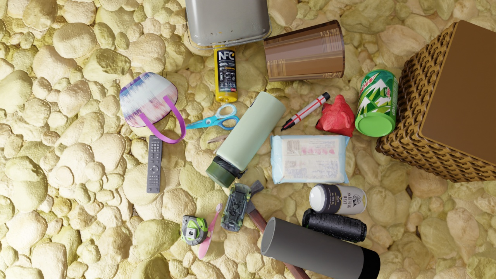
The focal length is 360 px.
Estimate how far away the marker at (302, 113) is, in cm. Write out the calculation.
Edges: (280, 130), (329, 94)
Physical span parallel to the image plane ≈ 14.5 cm
Span in pixels = √((329 − 280)² + (130 − 94)²) = 61 px
Depth = focal length × physical span ÷ span in pixels = 360 × 14.5 ÷ 61 = 85.6 cm
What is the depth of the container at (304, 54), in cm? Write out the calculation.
Edges: (264, 50), (344, 50)
Physical span parallel to the image plane ≈ 18.6 cm
Span in pixels = 344 − 264 = 80 px
Depth = focal length × physical span ÷ span in pixels = 360 × 18.6 ÷ 80 = 83.7 cm
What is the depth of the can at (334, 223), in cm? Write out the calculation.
Edges: (302, 218), (366, 233)
Physical span parallel to the image plane ≈ 14.8 cm
Span in pixels = √((366 − 302)² + (233 − 218)²) = 66 px
Depth = focal length × physical span ÷ span in pixels = 360 × 14.8 ÷ 66 = 80.7 cm
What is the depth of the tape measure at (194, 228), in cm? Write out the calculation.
Edges: (192, 215), (192, 245)
Physical span parallel to the image plane ≈ 6.7 cm
Span in pixels = 245 − 215 = 30 px
Depth = focal length × physical span ÷ span in pixels = 360 × 6.7 ÷ 30 = 80.4 cm
